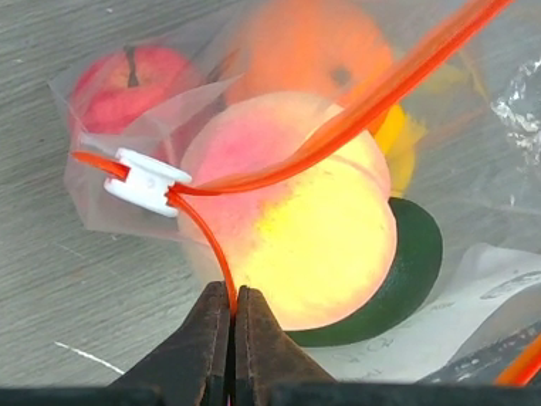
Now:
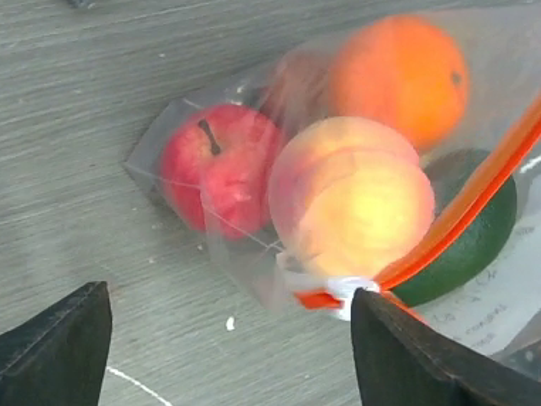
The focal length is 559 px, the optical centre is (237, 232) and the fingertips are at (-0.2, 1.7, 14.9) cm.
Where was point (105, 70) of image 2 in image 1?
[46, 33]
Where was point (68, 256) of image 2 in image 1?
[24, 238]
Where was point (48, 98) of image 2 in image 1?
out of view
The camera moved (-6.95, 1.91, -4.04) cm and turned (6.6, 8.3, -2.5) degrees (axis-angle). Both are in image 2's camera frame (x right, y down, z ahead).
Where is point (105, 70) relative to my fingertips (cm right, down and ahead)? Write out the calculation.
Match in image 1: (46, 33)
Lens distortion: small
With the camera's turn undone = (46, 33) rotated by (-6.6, -8.3, 2.5) degrees = (-33, 83)
Parallax in x = -33 - 105 = -138 px
Pixels from centre = -33 - 237 = -270 px
Depth = (focal length * move right - pixels from centre * move ahead) / parallax = (559 * (-6.95) - (-270) * (-4.04)) / (-138) = (-3885.05 - 1090.8) / (-138) = -4975.85 / (-138) = 36.1 cm
Right of the camera = (x - centre x) * depth / focal length = (105 - 237) * 36.1 / 559 = -8.5 cm
Down from the camera = (y - centre y) * depth / focal length = (70 - 232) * 36.1 / 559 = -10.5 cm
From the fingertips = (right, down, depth) - fingertips = (-8.5, -10.5, 36.1) - (-0.2, 1.7, 14.9) = (-8.3, -12.2, 21.2) cm
Between the fingers? no
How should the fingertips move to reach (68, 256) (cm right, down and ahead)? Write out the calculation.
Match in image 1: (24, 238)
Lens distortion: small
With the camera's turn undone = (24, 238) rotated by (-6.6, -8.3, 2.5) degrees = (-78, 294)
Parallax in x = -78 - 68 = -146 px
Pixels from centre = -78 - 237 = -315 px
Depth = (focal length * move right - pixels from centre * move ahead) / parallax = (559 * (-6.95) - (-315) * (-4.04)) / (-146) = (-3885.05 - 1272.6) / (-146) = -5157.65 / (-146) = 35.3 cm
Right of the camera = (x - centre x) * depth / focal length = (68 - 237) * 35.3 / 559 = -10.7 cm
Down from the camera = (y - centre y) * depth / focal length = (256 - 232) * 35.3 / 559 = 1.5 cm
From the fingertips = (right, down, depth) - fingertips = (-10.7, 1.5, 35.3) - (-0.2, 1.7, 14.9) = (-10.5, -0.2, 20.4) cm
Between the fingers? no
